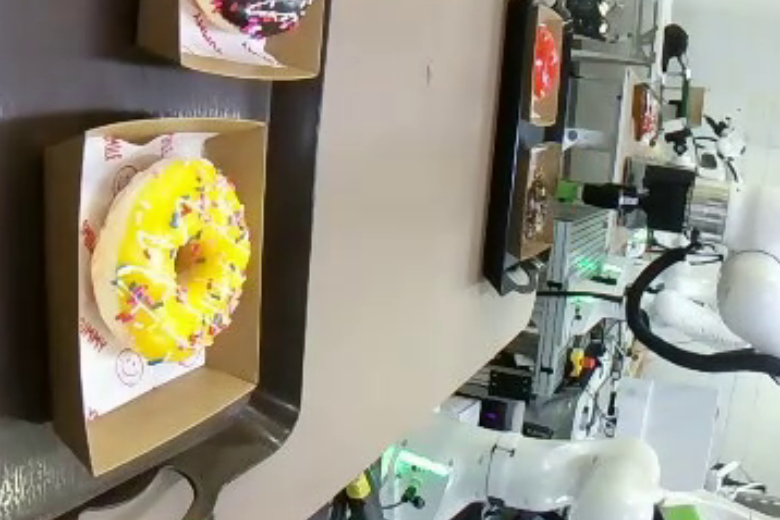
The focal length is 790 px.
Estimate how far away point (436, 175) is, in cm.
75.1
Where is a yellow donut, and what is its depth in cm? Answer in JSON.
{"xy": [173, 253], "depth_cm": 33.3}
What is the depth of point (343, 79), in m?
0.541
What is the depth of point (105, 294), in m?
0.310
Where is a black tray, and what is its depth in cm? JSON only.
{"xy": [11, 57], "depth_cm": 27.1}
